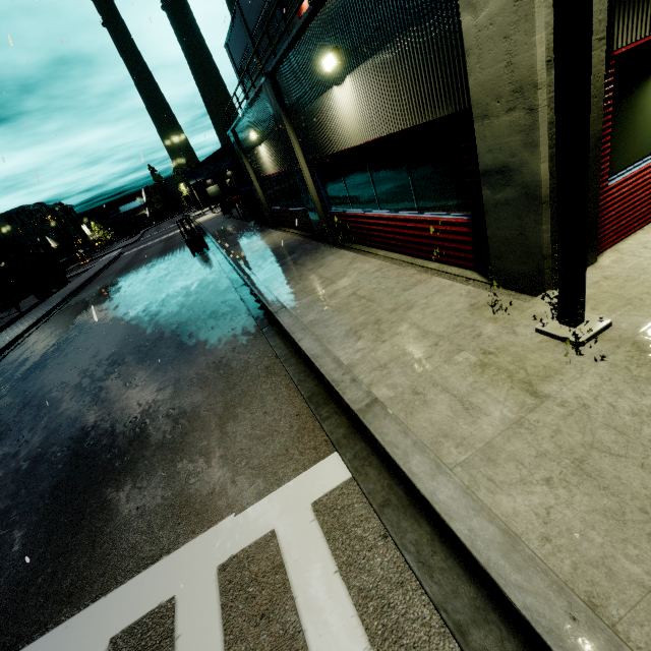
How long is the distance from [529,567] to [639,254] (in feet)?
15.1

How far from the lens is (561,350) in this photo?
11.7ft

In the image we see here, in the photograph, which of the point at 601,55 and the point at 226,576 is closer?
the point at 226,576

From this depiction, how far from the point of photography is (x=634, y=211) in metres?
4.99

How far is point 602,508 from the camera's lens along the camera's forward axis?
2270 mm

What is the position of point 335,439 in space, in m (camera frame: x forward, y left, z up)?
(3.89, -0.12, -1.37)

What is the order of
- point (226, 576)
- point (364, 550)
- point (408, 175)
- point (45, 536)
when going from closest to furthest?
point (364, 550)
point (226, 576)
point (45, 536)
point (408, 175)

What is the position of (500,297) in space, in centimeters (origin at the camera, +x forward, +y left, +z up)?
(480, -259, 41)

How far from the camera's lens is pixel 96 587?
3439 mm

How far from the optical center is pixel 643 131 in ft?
15.4

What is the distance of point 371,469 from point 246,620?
163 cm

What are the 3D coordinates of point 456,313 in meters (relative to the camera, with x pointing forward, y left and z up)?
(4.85, -1.95, 0.17)

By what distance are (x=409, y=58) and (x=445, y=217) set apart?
2479 mm

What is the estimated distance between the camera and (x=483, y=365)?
3.78m

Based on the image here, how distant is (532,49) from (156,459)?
6874mm

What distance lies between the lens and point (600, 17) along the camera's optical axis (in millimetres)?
3385

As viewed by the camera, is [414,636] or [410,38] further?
[410,38]

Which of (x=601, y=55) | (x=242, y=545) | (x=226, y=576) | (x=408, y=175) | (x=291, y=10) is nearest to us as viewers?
(x=226, y=576)

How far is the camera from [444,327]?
4.68 meters

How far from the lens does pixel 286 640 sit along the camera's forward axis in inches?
98.1

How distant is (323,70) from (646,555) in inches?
347

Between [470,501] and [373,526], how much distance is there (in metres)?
0.92
